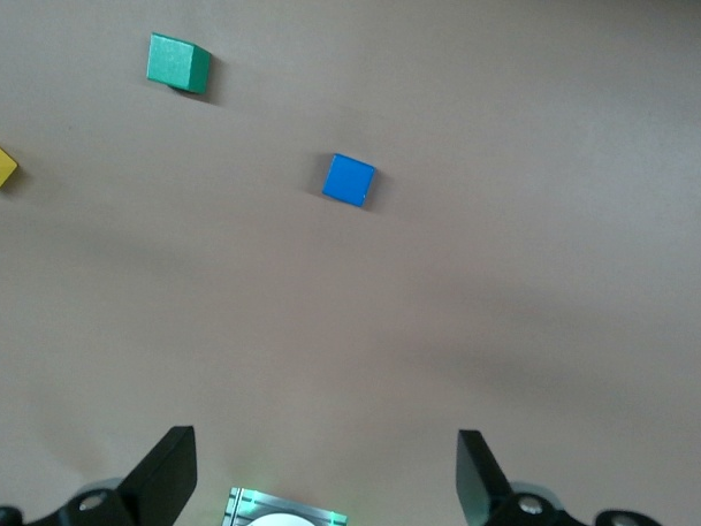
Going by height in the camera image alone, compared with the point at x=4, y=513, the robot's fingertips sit higher.
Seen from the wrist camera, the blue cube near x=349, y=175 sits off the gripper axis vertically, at 14 cm up.
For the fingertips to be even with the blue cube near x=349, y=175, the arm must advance 38 cm.
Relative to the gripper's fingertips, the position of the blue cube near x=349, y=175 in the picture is higher.
